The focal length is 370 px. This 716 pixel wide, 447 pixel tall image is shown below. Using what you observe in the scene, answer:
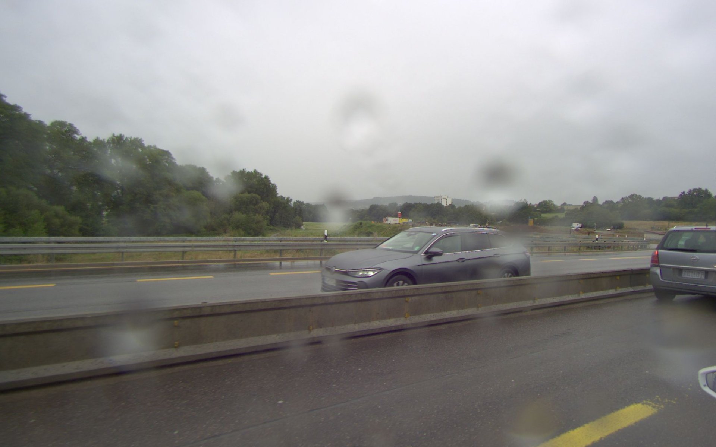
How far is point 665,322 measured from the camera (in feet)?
22.5

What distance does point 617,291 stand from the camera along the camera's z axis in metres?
8.27

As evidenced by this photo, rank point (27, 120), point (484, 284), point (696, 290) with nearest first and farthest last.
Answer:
point (484, 284) < point (696, 290) < point (27, 120)

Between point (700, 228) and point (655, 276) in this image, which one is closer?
point (700, 228)

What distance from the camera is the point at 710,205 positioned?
6618 millimetres

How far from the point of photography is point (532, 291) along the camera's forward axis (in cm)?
690

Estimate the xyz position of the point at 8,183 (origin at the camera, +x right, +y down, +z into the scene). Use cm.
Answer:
(-6746, -782, 7036)

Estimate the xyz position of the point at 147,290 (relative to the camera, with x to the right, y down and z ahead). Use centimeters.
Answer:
(-793, 231, 1363)

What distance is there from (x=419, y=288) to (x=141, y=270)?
476 inches

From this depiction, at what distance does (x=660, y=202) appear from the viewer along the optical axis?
22.2 ft

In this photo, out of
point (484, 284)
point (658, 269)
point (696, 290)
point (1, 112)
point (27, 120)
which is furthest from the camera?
point (27, 120)

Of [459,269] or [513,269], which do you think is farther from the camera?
[513,269]

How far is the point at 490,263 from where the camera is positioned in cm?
627

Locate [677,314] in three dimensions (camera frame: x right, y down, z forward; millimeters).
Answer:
(5847, 1568, 6778)

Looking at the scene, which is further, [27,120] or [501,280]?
[27,120]

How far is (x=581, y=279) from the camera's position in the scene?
762 centimetres

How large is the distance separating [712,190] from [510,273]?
3700 millimetres

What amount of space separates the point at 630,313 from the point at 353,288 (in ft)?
20.3

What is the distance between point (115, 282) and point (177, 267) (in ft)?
6.62

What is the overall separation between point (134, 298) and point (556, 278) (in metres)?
13.8

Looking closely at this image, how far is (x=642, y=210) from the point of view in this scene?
7.45 meters

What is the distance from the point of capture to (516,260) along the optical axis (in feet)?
25.9

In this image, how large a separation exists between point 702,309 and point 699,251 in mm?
998
